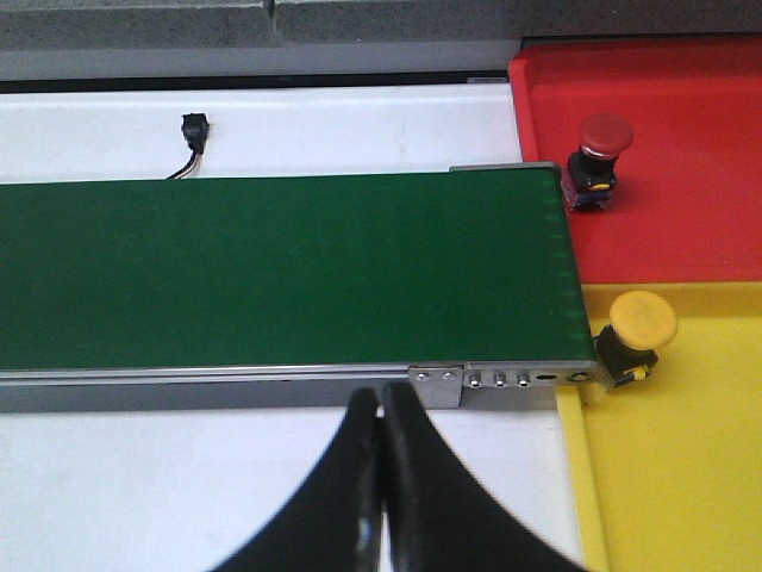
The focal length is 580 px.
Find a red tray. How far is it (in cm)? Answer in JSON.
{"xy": [681, 221], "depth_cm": 47.1}
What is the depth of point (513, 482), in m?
0.373
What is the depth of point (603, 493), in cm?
36.4
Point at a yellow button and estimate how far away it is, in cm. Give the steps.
Pixel: (644, 321)
Opposite edges: (630, 292), (657, 347)
Size in pixels = √((657 - 630)² + (347 - 292)²) = 61 px
Physical size ≈ 3.6 cm
Depth = focal length · physical size / size in pixels = 580 · 3.6 / 61 = 34.2 cm
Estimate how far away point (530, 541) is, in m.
0.065
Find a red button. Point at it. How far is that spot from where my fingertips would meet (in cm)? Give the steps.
Where the fingertips would meet: pixel (392, 433), depth ≈ 11.7 cm
Red button: pixel (604, 131), depth ≈ 42.3 cm
Ahead = object depth - fingertip depth = 42.3 - 11.7 = 30.6 cm
Right of the fingertips ≈ 15.9 cm
Down from the fingertips ≈ -13.2 cm
Total distance = √(ahead² + right² + down²) = √(30.6² + 15.9² + (-13.2)²) = 36.9 cm
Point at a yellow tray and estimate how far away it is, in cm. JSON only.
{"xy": [664, 447], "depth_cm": 37.7}
